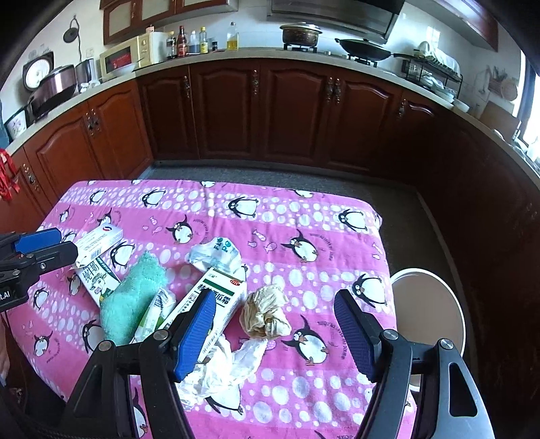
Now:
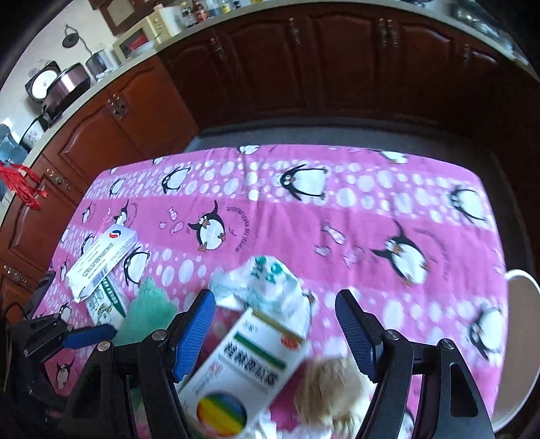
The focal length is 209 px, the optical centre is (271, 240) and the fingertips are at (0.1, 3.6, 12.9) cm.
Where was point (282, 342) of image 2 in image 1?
[231, 282]
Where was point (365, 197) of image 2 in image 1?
[280, 216]
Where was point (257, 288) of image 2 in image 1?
[216, 256]
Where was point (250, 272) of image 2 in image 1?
[213, 245]
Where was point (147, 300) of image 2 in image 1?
[144, 265]
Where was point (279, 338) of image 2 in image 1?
[229, 280]
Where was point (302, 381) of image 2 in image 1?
[243, 304]
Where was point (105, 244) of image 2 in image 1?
[99, 233]
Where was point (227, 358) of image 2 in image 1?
[199, 291]
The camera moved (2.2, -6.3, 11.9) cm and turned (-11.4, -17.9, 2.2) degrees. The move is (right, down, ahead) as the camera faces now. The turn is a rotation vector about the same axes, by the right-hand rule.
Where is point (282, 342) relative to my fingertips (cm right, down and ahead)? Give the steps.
Match in image 1: (231, 282)
Lens distortion: small
Without the rotation = (231, 282) rotated by (11.4, 17.9, -2.2) degrees = (298, 240)
Disparity in y = 240 − 342 = -102 px
Pixels from centre = 240 − 240 = 0 px
Depth = (focal length × move down − pixels from centre × move ahead) ÷ disparity = (209 × (-6.3) − 0 × 11.9) ÷ (-102) = (-1316.7 − 0) ÷ (-102) = -1316.7 ÷ (-102) = 12.9 cm
Right of the camera ≈ 0.7 cm
Down from the camera ≈ 6.9 cm
From the fingertips = (right, down, depth) − fingertips = (0.7, 6.9, 12.9) − (0.1, 3.6, 12.9) = (0.6, 3.3, 0.0) cm
If I closed now, would that point be between the fingertips? no
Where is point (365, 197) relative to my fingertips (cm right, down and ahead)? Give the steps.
Match in image 1: (280, 216)
Lens distortion: too large to triangulate
Depth by eye ≈ 18.5 cm
Right of the camera ≈ 9.1 cm
Down from the camera ≈ -4.1 cm
From the fingertips = (right, down, depth) − fingertips = (9.1, -4.1, 18.5) − (0.1, 3.6, 12.9) = (9.0, -7.7, 5.6) cm
If I closed now, would that point be between the fingertips? no
